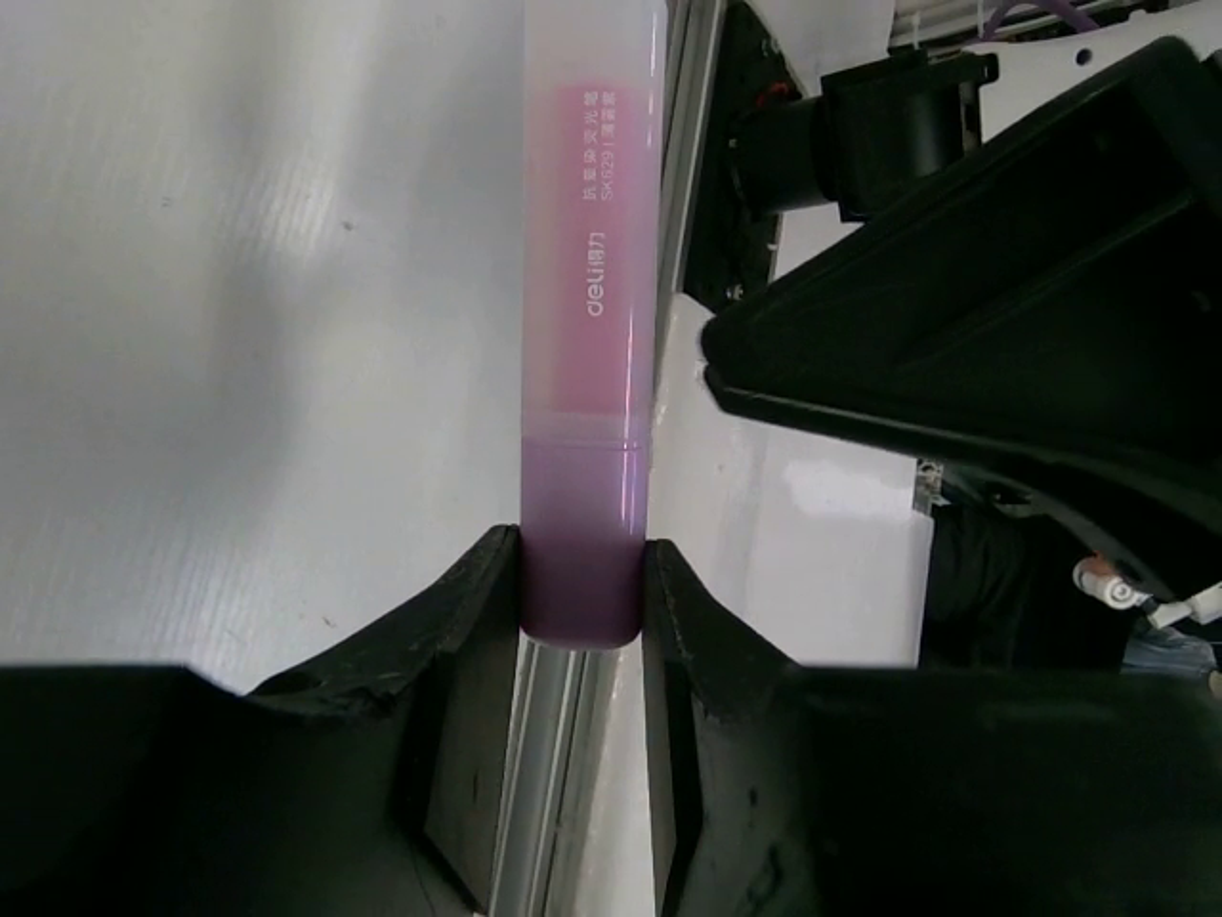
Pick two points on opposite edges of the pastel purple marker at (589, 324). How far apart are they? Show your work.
Actual size: about 2.2 cm
Edges: (524, 323), (654, 325)
Size in pixels = sqrt((654 - 524)^2 + (325 - 323)^2) = 130 px
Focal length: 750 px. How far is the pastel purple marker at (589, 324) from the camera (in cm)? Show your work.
Distance from the camera = focal length * actual size / size in pixels = 750 * 2.2 / 130 = 12.7 cm
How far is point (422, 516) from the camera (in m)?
0.308
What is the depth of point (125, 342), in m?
0.219
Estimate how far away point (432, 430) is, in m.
0.310
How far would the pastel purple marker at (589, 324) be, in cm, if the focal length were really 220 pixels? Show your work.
Distance from the camera = focal length * actual size / size in pixels = 220 * 2.2 / 130 = 3.7 cm
